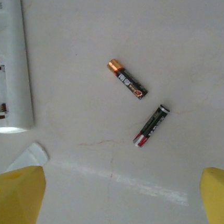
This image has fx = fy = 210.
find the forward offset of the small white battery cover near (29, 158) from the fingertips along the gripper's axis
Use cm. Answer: 10 cm
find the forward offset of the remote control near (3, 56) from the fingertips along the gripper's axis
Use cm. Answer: 13 cm
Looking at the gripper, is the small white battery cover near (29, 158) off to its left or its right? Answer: left
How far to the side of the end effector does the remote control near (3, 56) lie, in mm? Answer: left: 116 mm
